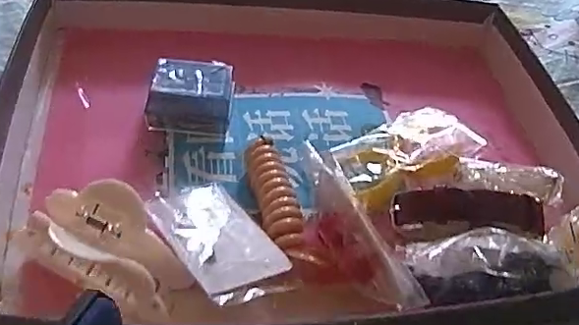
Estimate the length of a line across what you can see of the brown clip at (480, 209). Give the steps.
True size ≈ 7.0 cm
Edges: (391, 205), (543, 213)
Size in pixels = √((543 - 391)² + (213 - 205)²) = 152 px
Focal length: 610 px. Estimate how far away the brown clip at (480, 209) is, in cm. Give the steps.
Depth = focal length × true size / size in pixels = 610 × 7.0 / 152 = 28.1 cm
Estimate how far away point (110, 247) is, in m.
0.21
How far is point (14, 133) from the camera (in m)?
0.26
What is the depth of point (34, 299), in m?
0.21
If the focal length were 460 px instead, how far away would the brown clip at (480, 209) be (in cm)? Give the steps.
Depth = focal length × true size / size in pixels = 460 × 7.0 / 152 = 21.2 cm
